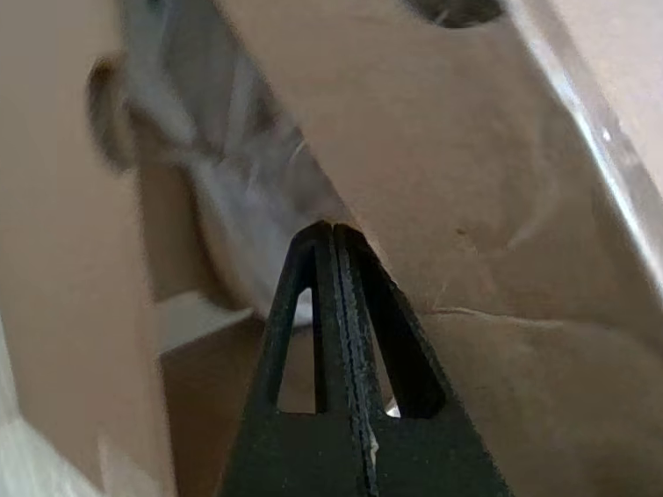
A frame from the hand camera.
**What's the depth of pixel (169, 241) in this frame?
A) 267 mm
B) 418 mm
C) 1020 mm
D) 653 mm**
A

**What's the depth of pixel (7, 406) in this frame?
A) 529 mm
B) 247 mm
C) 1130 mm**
B

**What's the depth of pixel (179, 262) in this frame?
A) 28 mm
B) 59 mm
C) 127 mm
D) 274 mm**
D

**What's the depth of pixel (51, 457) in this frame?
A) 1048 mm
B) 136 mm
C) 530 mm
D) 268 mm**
D

